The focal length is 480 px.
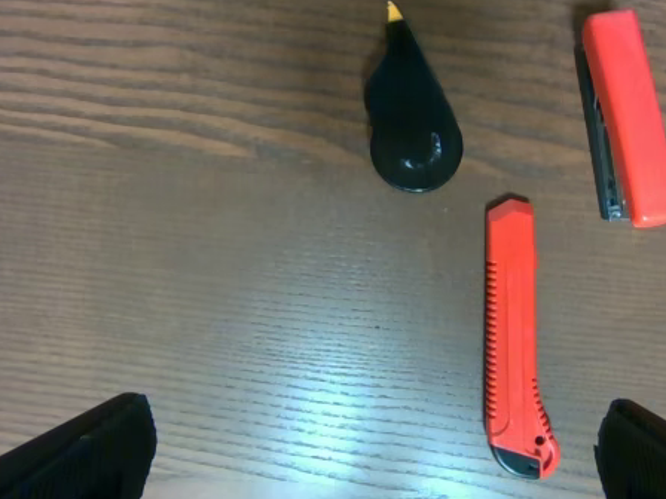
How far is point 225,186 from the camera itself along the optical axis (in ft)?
0.883

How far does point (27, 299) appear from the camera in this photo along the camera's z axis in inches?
11.22

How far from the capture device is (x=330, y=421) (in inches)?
10.68

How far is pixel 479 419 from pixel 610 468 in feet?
0.613

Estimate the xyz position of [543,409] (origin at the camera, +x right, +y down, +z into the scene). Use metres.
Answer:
(0.113, 0.086, 0.250)

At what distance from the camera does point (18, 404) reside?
0.950 feet

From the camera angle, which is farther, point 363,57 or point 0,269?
point 0,269

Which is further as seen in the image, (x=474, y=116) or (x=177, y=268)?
(x=177, y=268)

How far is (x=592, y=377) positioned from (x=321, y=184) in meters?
0.184

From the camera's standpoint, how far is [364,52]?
25.6 centimetres

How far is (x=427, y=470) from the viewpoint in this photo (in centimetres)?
26.7

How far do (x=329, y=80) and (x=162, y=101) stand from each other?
0.299ft

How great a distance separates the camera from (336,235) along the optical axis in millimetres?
264

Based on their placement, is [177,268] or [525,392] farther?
[177,268]

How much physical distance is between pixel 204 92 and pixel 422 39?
0.396 ft

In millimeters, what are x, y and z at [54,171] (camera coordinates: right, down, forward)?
(-153, -43, 278)

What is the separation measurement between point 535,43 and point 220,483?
0.981 feet

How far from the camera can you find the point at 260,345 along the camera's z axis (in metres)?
0.273

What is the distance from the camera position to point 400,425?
267 millimetres

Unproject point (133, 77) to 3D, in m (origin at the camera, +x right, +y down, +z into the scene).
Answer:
(-0.108, -0.093, 0.270)

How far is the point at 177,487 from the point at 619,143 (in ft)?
0.975
